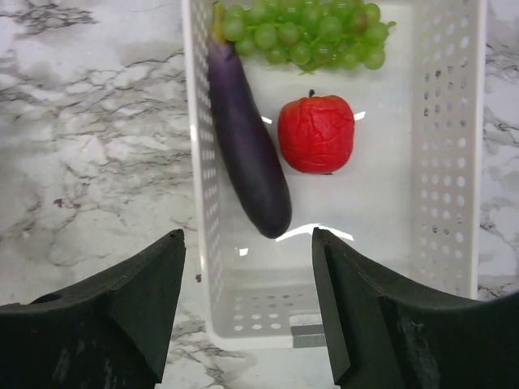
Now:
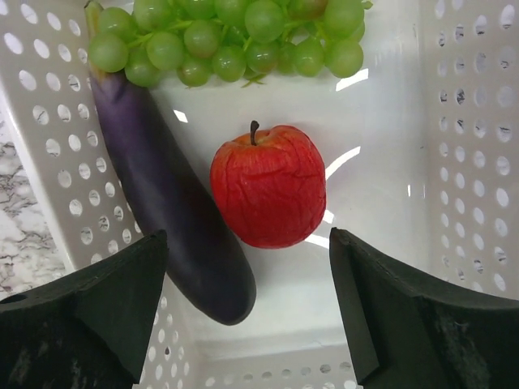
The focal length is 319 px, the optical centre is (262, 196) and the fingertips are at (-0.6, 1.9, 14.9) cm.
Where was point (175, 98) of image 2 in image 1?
[255, 73]
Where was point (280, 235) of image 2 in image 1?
[328, 155]
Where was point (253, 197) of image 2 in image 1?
[318, 124]
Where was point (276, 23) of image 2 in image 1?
[337, 31]
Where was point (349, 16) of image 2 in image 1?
[380, 32]
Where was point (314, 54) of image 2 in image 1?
[355, 55]
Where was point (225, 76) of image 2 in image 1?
[297, 59]
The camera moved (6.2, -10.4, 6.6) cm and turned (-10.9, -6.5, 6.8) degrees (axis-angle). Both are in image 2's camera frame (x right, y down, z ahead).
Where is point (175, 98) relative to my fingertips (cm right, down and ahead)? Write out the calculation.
Match in image 1: (255, 73)
Lens distortion: small
Corrected for the turn = (255, 73) rotated by (10.9, 6.5, -6.8) degrees = (273, -4)
Disparity in y = -4 - 98 = -102 px
Pixels from centre = -4 - 196 = -200 px
Depth = (focal length * move down - pixels from centre * move ahead) / disparity = (319 * (-10.4) - (-200) * 6.6) / (-102) = (-3317.6 - (-1320)) / (-102) = -1997.6 / (-102) = 19.6 cm
Right of the camera = (x - centre x) * depth / focal length = (175 - 262) * 19.6 / 319 = -5.3 cm
Down from the camera = (y - centre y) * depth / focal length = (98 - 196) * 19.6 / 319 = -6.0 cm
Offset = (right, down, depth) - fingertips = (-5.3, -6.0, 19.6) - (-0.6, 1.9, 14.9) = (-4.7, -7.9, 4.7) cm
Between the fingers? no
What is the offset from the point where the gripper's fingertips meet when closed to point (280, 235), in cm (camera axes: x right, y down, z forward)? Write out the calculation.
Match in image 1: (328, 155)
Lens distortion: small
Corrected for the turn = (328, 155) rotated by (10.9, 6.5, -6.8) degrees = (361, 78)
Disparity in y = 78 - 235 = -157 px
Pixels from centre = 78 - 196 = -118 px
Depth = (focal length * move down - pixels from centre * move ahead) / disparity = (319 * (-10.4) - (-118) * 6.6) / (-157) = (-3317.6 - (-778.8)) / (-157) = -2538.8 / (-157) = 16.2 cm
Right of the camera = (x - centre x) * depth / focal length = (280 - 262) * 16.2 / 319 = 0.9 cm
Down from the camera = (y - centre y) * depth / focal length = (235 - 196) * 16.2 / 319 = 2.0 cm
Offset = (right, down, depth) - fingertips = (0.9, 2.0, 16.2) - (-0.6, 1.9, 14.9) = (1.5, 0.1, 1.3) cm
Between the fingers? maybe
